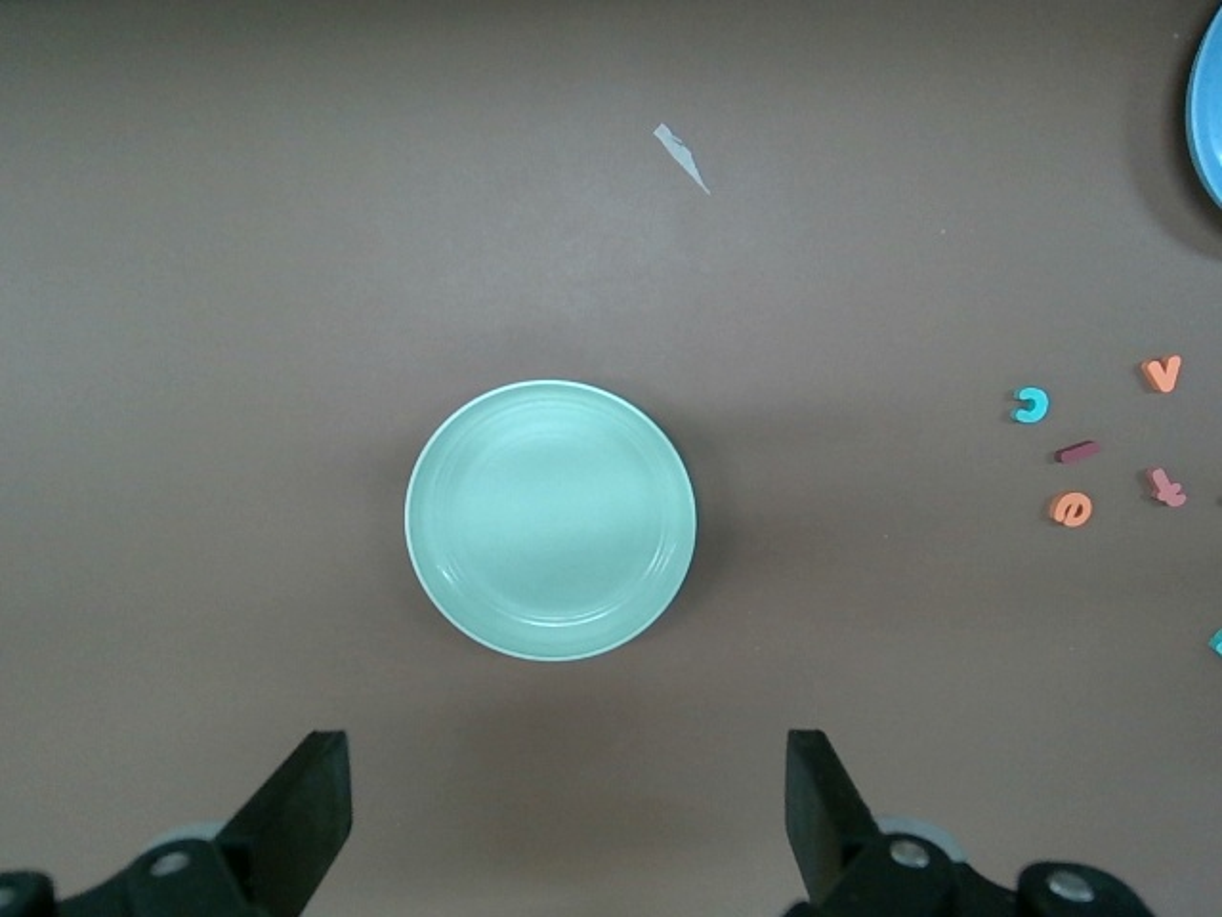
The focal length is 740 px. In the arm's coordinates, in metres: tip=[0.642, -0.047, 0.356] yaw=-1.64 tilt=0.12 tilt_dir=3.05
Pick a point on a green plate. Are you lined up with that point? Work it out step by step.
Green plate: at (552, 520)
Where the gripper would land: (602, 448)
Error right in the picture ≈ -0.038 m
Error up in the picture ≈ -0.051 m
Picture right, in the arm's axes = (cos(yaw), sin(yaw)) = (cos(-1.64), sin(-1.64)) = (-0.069, -0.998)
Picture up, in the arm's axes = (-sin(yaw), cos(yaw)) = (0.998, -0.069)
Move = error right × picture right + error up × picture up = -0.038 × (-0.069, -0.998) + (-0.051) × (0.998, -0.069) = (-0.048, 0.041) m
Target = tip + move = (0.642, -0.047) + (-0.048, 0.041) = (0.594, -0.006) m
Length of the move = √((-0.048)² + 0.041²) = 0.063 m
Lined up (within 0.02 m)? 0.063 ≥ 0.02, so no
